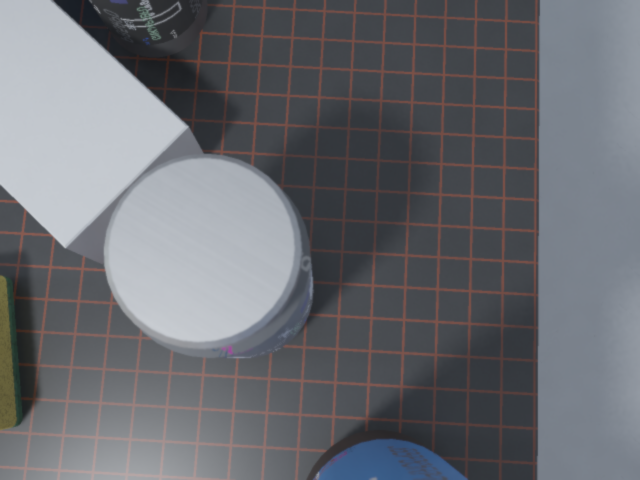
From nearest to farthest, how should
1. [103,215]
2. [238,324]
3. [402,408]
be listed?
[238,324] → [103,215] → [402,408]

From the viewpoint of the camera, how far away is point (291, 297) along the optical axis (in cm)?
22.5

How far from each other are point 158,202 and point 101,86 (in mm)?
122

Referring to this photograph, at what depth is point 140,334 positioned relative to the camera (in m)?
0.343

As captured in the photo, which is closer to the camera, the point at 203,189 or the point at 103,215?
the point at 203,189

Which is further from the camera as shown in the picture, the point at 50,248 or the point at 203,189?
the point at 50,248

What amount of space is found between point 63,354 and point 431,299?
0.183m

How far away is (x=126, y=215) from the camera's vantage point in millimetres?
211

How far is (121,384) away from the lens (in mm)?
339

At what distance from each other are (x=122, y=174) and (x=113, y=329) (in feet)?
0.279

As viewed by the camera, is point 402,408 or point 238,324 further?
point 402,408

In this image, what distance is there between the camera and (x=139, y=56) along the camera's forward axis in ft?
1.206

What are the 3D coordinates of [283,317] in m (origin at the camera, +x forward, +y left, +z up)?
(0.225, 0.012, -0.025)

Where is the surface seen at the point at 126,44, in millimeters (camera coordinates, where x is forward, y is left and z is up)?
(359, 100, 101)

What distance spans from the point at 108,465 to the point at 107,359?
0.050 meters

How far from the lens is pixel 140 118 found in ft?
1.006

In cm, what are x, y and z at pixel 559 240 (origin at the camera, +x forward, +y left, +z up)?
(101.9, -34.9, -0.1)

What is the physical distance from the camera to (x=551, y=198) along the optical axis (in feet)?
3.377

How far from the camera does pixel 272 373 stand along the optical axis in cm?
34.0

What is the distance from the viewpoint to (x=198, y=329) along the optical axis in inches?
8.10

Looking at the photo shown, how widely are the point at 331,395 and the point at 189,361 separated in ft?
0.234

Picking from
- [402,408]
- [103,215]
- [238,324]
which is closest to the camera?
[238,324]

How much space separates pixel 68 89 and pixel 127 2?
0.047 metres
